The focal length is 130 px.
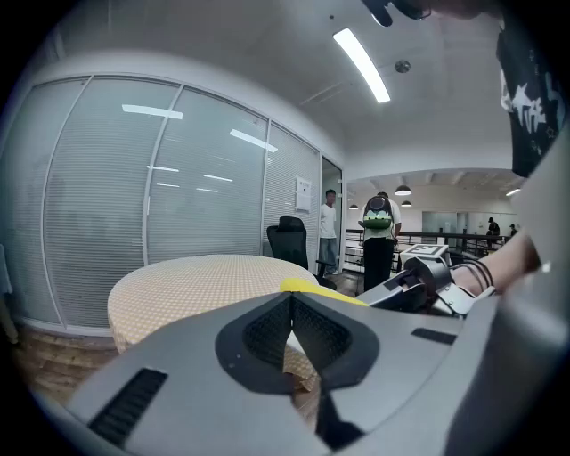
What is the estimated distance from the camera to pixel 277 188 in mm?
1575

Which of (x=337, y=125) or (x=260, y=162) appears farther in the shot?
(x=337, y=125)

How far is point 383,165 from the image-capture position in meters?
2.27

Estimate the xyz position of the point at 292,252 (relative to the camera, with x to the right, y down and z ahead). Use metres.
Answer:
(0.070, 0.266, 1.461)

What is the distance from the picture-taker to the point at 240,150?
123.6cm

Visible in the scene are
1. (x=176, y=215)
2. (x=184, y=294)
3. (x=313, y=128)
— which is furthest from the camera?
(x=313, y=128)

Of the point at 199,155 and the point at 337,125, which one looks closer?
the point at 199,155

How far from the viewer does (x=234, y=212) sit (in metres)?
1.25

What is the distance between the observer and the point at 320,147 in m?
2.10

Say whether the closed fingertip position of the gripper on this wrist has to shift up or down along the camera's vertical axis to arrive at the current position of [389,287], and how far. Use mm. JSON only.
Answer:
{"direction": "down", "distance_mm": 24}

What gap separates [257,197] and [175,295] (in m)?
1.18

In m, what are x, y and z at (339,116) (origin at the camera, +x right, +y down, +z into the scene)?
(1.182, -2.482, 2.353)

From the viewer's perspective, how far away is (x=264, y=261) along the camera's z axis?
95.7cm

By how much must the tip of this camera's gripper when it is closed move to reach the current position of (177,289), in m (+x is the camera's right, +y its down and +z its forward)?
(-0.452, 0.196, 0.326)

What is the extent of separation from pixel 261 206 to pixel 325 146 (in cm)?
178.9

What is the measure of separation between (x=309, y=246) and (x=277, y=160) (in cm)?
129.2

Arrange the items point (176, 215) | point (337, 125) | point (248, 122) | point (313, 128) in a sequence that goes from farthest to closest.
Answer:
point (337, 125) → point (313, 128) → point (248, 122) → point (176, 215)

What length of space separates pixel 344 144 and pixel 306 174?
1777mm

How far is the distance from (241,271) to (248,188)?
35.56 inches

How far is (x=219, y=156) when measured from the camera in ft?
3.61

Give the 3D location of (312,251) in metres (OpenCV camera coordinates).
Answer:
(0.408, 0.368, 2.081)

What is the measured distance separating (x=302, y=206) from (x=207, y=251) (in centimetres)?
131.4

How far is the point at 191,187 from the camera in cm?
97.2

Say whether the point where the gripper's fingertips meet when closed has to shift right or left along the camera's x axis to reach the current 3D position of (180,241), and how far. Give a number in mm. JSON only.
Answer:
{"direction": "left", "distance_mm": 872}

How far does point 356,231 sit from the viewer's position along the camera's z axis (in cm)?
284.1

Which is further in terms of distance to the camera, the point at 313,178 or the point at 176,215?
the point at 313,178

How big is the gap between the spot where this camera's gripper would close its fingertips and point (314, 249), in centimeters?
207.8
